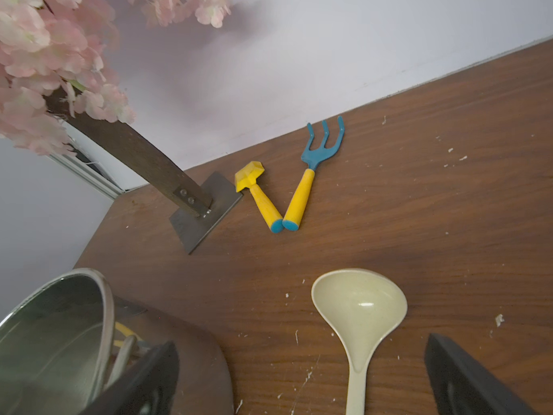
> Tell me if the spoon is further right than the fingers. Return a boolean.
true
